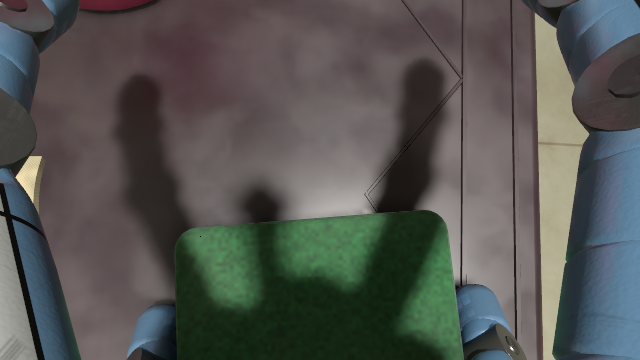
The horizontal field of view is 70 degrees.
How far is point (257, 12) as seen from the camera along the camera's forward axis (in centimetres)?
20.4

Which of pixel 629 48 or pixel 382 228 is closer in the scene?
pixel 629 48

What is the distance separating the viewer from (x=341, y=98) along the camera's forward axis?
198 millimetres

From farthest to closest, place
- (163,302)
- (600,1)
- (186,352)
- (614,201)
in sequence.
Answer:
1. (163,302)
2. (186,352)
3. (600,1)
4. (614,201)

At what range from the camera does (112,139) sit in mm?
194

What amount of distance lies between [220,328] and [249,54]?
116mm

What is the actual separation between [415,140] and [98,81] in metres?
0.140

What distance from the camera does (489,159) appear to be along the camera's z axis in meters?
0.194

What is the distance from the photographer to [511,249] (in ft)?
0.616

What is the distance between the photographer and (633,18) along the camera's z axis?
67mm

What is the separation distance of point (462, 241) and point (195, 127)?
4.80 inches

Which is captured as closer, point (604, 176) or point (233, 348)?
point (604, 176)

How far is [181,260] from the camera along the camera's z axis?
0.154m

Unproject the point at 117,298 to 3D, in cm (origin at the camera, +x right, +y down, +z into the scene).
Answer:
(-8.1, 4.8, 18.3)

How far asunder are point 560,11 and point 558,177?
60.8 centimetres

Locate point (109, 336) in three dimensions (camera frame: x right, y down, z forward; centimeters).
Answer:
(-8.3, 6.2, 18.1)

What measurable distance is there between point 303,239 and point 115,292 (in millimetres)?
85

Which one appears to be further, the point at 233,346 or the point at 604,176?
the point at 233,346

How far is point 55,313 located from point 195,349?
0.107 m

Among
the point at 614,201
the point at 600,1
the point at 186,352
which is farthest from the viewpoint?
the point at 186,352

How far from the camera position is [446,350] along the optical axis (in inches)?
5.92

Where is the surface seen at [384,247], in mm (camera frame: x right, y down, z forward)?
(22, 23, 156)

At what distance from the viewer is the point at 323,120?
0.196 m
